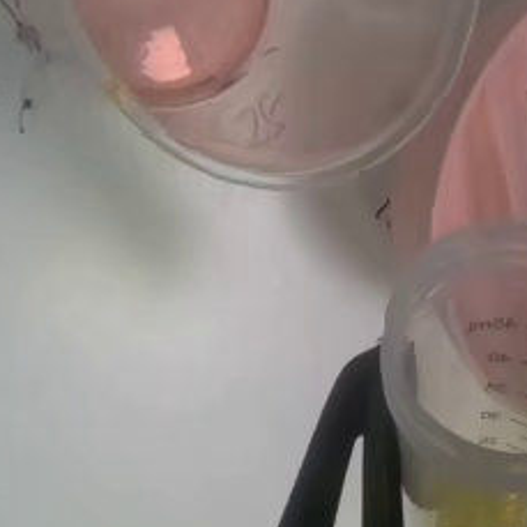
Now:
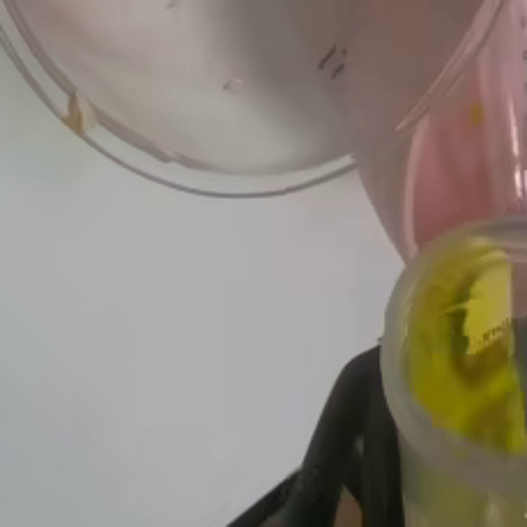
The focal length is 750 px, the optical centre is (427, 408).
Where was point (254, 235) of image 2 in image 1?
[325, 367]
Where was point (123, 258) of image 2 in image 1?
[207, 379]
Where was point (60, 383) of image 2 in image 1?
[147, 500]
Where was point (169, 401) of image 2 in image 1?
out of view
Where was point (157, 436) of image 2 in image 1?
out of view
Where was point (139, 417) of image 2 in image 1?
out of view
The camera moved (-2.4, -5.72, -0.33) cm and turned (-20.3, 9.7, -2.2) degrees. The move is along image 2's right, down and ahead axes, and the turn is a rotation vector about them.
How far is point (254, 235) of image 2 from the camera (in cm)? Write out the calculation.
Match in image 1: (325, 367)
Lens distortion: small
With the camera's turn undone = (325, 367) rotated by (20.3, -9.7, 2.2) degrees = (182, 67)
Parallax in y = 67 - 235 = -168 px
Pixels from centre = 67 - 408 = -341 px
Depth = (focal length * move down - pixels from centre * move ahead) / parallax = (750 * (-5.72) - (-341) * (-0.33)) / (-168) = (-4290 - 112.53) / (-168) = -4402.53 / (-168) = 26.2 cm
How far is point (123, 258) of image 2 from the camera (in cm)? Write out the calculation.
Match in image 1: (207, 379)
Lens distortion: small
With the camera's turn undone = (207, 379) rotated by (20.3, -9.7, 2.2) degrees = (39, 71)
Parallax in y = 71 - 258 = -187 px
Pixels from centre = 71 - 408 = -337 px
Depth = (focal length * move down - pixels from centre * move ahead) / parallax = (750 * (-5.72) - (-337) * (-0.33)) / (-187) = (-4290 - 111.21) / (-187) = -4401.21 / (-187) = 23.5 cm
